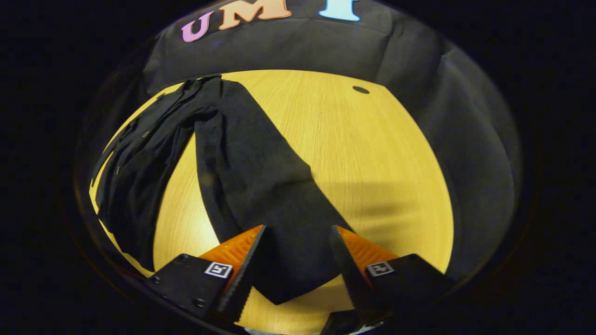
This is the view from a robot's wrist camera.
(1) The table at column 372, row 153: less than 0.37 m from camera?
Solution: yes
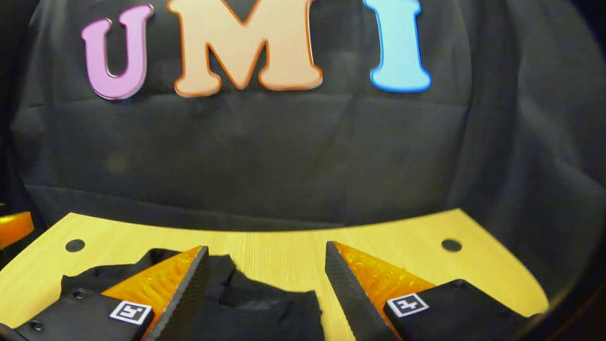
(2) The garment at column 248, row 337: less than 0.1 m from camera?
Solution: no
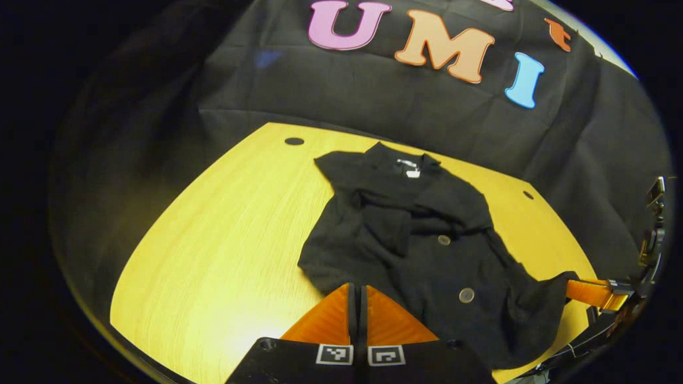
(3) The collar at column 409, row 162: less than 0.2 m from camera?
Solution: no
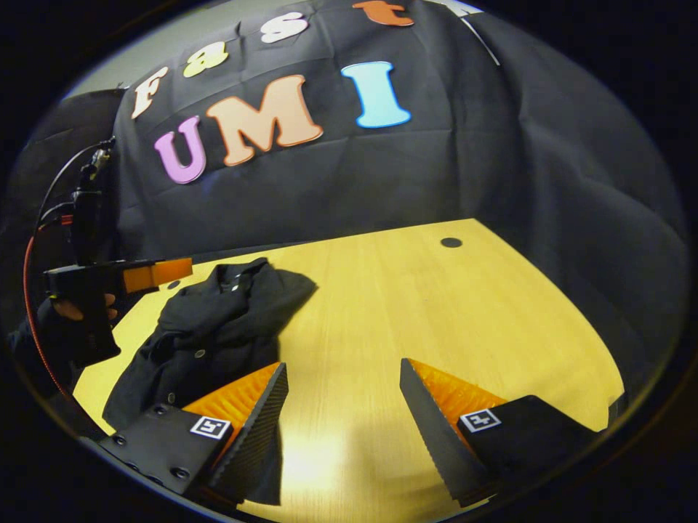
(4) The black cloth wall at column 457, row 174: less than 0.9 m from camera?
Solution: yes
